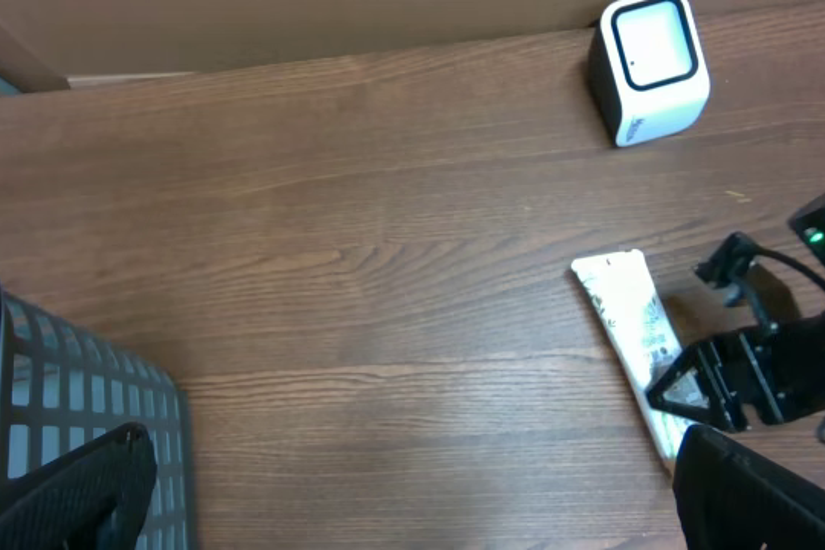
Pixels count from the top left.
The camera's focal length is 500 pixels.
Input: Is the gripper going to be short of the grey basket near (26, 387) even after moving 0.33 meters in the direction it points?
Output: nope
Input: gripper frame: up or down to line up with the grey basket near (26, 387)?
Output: down
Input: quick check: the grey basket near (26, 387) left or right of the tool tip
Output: left
